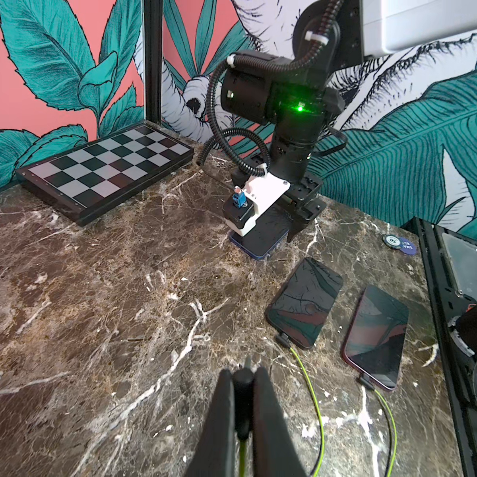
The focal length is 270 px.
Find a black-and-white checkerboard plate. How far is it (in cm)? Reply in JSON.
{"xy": [90, 177], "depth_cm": 44.8}
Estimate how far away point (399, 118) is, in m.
0.55
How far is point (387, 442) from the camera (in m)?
0.30
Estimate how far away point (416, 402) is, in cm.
33.6
